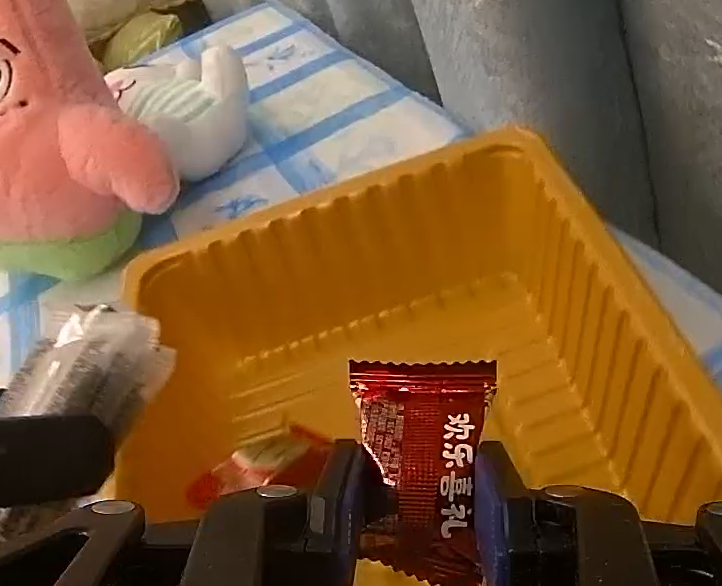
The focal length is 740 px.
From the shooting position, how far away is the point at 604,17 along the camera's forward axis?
1.287 feet

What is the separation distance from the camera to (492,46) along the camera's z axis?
0.381 metres

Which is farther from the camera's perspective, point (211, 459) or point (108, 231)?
point (108, 231)

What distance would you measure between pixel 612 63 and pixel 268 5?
1.730 feet

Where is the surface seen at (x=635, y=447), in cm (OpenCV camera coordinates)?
(9.7, 5.5, 24.9)

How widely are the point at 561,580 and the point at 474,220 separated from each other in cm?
28.0

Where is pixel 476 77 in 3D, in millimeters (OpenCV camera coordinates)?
(65, -123, 411)

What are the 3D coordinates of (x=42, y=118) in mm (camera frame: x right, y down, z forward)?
(-200, -107, 428)

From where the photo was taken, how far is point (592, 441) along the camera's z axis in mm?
284

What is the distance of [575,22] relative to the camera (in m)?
0.378

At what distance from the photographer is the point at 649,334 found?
0.235 meters

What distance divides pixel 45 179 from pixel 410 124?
249 millimetres

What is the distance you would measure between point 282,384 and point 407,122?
0.234 meters

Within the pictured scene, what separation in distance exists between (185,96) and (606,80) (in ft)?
0.987

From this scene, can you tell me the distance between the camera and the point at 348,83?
59.8cm

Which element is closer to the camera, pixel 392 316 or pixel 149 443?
pixel 149 443

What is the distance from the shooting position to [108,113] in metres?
0.430

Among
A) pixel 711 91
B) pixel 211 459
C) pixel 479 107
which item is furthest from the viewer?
pixel 479 107

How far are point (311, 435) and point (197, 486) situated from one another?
55mm

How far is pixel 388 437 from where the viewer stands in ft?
0.479

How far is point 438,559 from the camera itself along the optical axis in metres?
0.134

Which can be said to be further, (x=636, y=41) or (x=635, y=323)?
(x=636, y=41)

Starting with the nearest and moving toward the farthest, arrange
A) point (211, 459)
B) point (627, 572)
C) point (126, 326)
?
point (627, 572)
point (126, 326)
point (211, 459)
